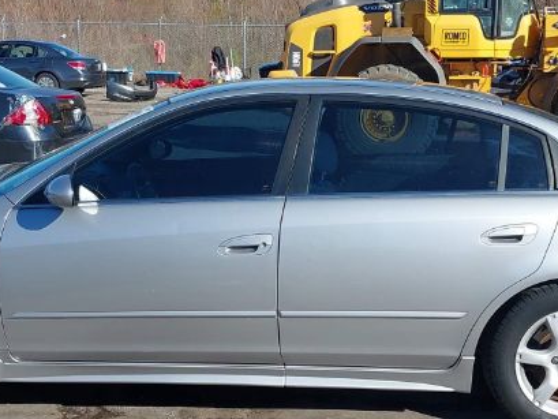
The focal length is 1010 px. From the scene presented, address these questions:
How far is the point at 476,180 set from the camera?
4504 mm

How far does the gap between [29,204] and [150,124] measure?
0.65m

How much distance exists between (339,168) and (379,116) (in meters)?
0.31

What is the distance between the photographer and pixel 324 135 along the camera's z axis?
454 centimetres

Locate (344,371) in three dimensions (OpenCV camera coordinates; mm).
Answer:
(291, 722, 4506)

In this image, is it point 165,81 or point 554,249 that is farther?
point 165,81

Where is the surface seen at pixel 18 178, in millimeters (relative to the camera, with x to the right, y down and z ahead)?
(-1241, -150, 4778)

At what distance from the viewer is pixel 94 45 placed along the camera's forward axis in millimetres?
33789

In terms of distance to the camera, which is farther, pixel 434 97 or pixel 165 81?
pixel 165 81

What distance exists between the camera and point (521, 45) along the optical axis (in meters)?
13.2

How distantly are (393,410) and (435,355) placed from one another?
0.57 meters

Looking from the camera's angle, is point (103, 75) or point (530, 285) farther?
point (103, 75)

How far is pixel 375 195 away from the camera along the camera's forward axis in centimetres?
444

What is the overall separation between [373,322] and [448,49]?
9211 mm

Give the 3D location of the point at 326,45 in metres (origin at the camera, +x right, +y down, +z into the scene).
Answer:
(0.65, -2.24, 13.69)

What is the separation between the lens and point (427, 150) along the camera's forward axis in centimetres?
456

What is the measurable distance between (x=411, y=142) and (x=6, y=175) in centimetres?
203

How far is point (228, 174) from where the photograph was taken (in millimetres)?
4550

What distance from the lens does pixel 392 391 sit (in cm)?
489

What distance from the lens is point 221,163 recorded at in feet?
15.1

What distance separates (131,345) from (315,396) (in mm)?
1090
